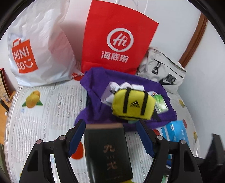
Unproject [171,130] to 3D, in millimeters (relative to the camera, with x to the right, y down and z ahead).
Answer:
(194, 105, 212)

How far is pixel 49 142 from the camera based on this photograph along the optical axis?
6.3 cm

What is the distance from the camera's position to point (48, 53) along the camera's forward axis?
137 mm

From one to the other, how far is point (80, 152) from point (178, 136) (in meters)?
0.285

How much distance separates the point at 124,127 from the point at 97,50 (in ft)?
0.803

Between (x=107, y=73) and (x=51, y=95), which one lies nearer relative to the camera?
(x=51, y=95)

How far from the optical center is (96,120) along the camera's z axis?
21.1 centimetres

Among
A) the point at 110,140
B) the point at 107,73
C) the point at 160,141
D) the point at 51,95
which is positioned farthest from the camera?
the point at 107,73

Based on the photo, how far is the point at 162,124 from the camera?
23.2cm

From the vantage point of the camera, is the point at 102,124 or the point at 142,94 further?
the point at 142,94

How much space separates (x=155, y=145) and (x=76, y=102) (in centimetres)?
22.4

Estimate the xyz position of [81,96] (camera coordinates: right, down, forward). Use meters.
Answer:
(-0.089, -0.004, 0.252)

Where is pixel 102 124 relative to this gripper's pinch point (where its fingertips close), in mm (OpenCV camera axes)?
(-16, 15, 25)

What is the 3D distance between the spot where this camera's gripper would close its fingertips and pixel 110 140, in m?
0.042

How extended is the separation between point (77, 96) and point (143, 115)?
194 mm

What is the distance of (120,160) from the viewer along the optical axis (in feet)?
0.398

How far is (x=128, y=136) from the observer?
0.216 meters

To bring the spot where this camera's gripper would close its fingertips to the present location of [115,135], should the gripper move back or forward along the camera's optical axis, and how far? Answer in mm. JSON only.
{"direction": "forward", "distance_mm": 19}

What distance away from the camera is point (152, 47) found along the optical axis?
1.049 ft

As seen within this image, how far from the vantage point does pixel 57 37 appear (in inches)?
5.37

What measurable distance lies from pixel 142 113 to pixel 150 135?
13.6cm

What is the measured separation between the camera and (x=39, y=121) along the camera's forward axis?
16.4cm

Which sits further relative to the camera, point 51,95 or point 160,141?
point 51,95

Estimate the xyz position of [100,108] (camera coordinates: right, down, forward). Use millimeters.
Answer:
(-29, 29, 233)

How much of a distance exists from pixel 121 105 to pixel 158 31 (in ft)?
1.498

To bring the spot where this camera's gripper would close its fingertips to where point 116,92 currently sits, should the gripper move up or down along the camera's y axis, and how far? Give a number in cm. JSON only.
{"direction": "up", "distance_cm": 4.7}

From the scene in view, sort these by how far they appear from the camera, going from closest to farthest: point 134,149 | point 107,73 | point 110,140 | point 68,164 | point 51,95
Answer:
1. point 68,164
2. point 110,140
3. point 134,149
4. point 51,95
5. point 107,73
